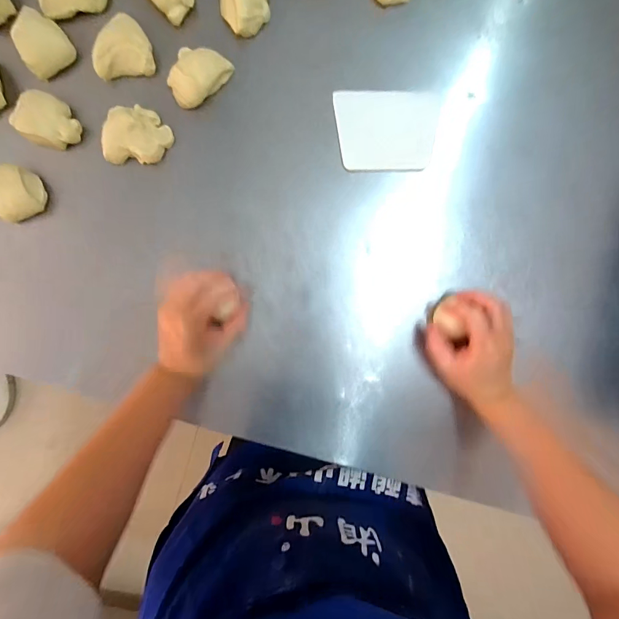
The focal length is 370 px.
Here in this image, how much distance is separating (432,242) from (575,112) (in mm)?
263

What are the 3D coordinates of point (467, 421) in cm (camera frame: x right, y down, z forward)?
(22.0, 15.6, 51.3)

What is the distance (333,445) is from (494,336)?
0.834ft

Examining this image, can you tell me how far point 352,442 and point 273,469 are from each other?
197 mm

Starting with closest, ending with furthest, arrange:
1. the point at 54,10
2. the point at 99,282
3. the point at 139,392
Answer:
the point at 139,392 < the point at 54,10 < the point at 99,282

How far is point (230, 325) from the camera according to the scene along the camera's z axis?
451mm

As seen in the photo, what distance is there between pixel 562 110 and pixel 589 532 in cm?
50.6

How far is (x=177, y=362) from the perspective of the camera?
1.363ft

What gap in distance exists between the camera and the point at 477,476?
50.5 cm

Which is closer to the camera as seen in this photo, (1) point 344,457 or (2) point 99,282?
(1) point 344,457

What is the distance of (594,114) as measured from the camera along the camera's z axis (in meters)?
0.498

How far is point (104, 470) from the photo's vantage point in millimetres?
361

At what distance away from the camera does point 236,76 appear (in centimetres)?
46.4

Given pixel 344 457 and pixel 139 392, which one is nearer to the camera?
pixel 139 392

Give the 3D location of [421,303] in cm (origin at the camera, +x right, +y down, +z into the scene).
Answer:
(15.2, -0.8, 50.1)

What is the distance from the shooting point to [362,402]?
20.27 inches

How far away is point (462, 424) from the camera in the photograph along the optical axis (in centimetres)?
51.4

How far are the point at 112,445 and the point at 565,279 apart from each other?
59.4 cm

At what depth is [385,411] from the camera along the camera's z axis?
20.70 inches

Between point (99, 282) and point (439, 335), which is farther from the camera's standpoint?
point (99, 282)

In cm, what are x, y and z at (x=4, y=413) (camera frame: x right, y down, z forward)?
(-104.2, 35.9, 129.8)

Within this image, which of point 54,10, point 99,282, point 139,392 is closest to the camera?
point 139,392

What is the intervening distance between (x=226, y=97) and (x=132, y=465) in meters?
0.434
